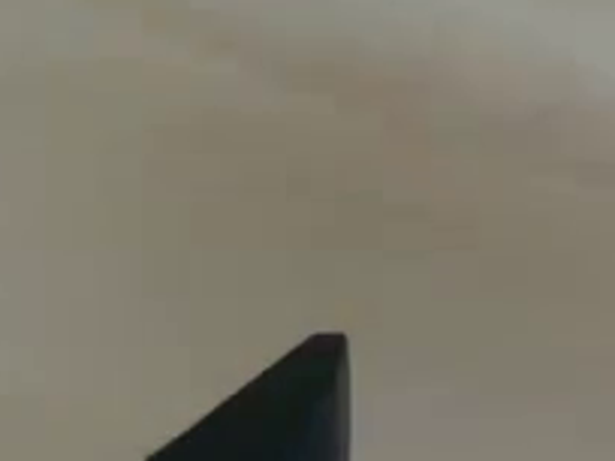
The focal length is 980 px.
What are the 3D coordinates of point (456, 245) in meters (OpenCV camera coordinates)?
(0.027, 0.003, 0.174)

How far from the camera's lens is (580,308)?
17.4 cm

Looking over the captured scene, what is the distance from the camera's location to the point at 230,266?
17.8cm

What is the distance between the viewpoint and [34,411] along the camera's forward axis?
18.3cm

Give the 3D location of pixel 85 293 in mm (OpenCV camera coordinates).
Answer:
(-38, 11, 180)

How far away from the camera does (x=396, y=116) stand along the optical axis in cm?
17.2

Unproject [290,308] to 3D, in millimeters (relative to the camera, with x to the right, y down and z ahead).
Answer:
(-2, 14, 178)

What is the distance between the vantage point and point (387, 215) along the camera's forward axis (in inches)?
6.87

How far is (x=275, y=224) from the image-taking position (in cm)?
17.6

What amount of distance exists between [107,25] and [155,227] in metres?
0.036

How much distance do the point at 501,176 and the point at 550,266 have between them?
19 mm

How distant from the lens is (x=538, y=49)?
168mm

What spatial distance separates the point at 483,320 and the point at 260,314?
0.040 metres

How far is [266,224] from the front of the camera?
176 mm

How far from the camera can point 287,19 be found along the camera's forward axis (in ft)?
0.561
